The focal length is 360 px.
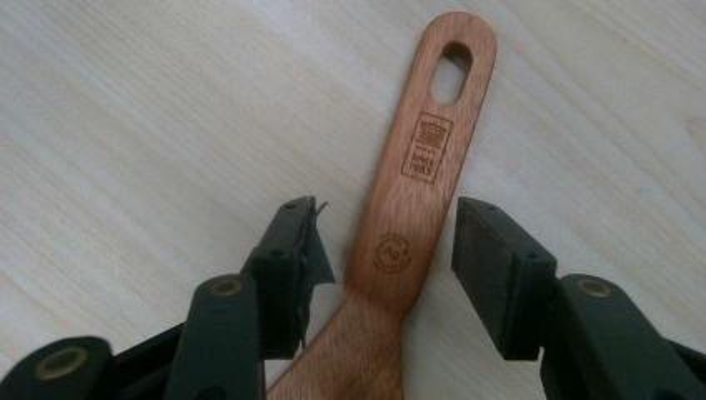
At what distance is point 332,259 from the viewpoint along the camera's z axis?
0.400ft

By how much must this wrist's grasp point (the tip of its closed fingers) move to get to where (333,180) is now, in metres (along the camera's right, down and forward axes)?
(-0.015, -0.013, 0.010)

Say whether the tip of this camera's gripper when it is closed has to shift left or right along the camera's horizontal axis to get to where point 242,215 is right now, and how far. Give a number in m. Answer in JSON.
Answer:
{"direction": "left", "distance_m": 0.046}

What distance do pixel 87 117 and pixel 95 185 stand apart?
0.024 meters

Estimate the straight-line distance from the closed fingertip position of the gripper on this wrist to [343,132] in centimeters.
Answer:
3.3

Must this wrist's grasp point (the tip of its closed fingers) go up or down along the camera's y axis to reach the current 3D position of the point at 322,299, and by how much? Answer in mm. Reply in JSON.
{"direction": "down", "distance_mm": 26}

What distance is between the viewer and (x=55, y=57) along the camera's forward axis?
123 mm

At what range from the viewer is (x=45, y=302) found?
123 mm

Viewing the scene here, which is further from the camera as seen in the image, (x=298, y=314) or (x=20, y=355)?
(x=20, y=355)

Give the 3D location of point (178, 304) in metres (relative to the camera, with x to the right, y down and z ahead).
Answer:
(-0.059, 0.036, 0.123)

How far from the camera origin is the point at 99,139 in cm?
12.3

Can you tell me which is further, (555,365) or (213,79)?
(213,79)

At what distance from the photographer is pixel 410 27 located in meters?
0.122

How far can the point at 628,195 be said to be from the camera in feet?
0.395

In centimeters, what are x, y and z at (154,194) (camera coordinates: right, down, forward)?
(-6.8, -0.2, 12.3)

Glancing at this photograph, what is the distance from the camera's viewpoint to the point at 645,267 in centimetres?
12.0

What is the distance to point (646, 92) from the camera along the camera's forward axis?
0.121 metres

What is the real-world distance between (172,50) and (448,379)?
0.145m

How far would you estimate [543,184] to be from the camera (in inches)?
4.76

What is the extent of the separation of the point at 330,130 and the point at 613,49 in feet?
0.325

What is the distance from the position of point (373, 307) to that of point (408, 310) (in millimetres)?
11

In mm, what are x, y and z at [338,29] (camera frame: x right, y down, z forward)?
(-5, -58, 122)

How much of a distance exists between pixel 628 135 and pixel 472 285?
8.4 centimetres

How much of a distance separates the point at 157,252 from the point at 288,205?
60 millimetres
